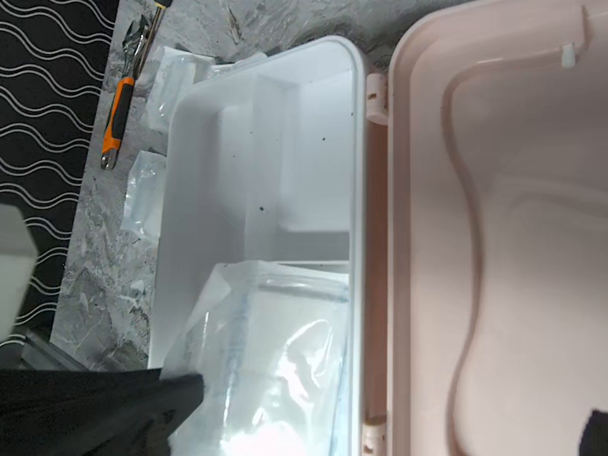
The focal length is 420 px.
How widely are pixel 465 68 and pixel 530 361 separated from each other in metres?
0.129

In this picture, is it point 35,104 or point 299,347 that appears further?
point 35,104

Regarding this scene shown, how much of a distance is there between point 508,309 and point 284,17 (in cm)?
36.5

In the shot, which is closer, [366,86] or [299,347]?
[366,86]

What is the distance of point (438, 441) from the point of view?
18.4 centimetres

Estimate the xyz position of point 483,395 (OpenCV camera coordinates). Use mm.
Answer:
(79, 68, 178)

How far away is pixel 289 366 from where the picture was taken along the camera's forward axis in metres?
0.238

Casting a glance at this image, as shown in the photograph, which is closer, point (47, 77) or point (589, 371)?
point (589, 371)

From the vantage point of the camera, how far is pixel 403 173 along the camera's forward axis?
0.646ft

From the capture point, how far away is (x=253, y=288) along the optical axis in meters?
0.249

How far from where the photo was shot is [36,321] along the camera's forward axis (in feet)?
2.427

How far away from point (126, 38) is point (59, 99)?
162 millimetres

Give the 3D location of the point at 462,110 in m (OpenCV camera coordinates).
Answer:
(0.077, -0.053, 0.192)

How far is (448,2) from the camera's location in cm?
31.1

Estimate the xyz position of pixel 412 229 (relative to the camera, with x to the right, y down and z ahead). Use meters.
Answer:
(0.053, 0.001, 0.198)

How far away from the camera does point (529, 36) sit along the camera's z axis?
0.571ft

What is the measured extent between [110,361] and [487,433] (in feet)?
1.631

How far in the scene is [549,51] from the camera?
0.171m

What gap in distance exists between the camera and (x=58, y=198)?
2.425 ft

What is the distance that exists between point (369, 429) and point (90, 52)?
739 millimetres

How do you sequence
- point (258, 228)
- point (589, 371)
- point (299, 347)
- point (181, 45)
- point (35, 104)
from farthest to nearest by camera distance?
point (35, 104) > point (181, 45) > point (258, 228) > point (299, 347) > point (589, 371)

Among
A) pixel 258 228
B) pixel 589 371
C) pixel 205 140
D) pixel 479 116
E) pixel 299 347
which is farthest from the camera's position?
pixel 205 140

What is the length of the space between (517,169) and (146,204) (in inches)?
18.31
